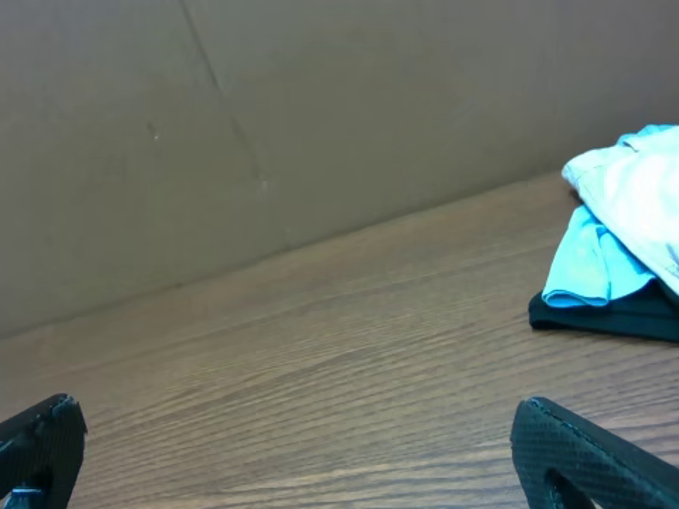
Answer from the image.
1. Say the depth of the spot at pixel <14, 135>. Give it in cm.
55 cm.
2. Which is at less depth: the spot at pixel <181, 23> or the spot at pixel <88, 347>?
The spot at pixel <181, 23> is closer.
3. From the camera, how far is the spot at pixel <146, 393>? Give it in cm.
Somewhere near 46 cm.
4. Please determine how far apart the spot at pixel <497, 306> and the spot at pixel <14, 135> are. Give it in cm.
Around 60 cm.
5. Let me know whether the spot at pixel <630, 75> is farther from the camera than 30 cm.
Yep
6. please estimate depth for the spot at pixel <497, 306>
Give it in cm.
Somewhere near 41 cm.
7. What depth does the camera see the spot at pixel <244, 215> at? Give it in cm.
62 cm.
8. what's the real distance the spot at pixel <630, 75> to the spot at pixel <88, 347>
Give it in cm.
Roughly 75 cm.
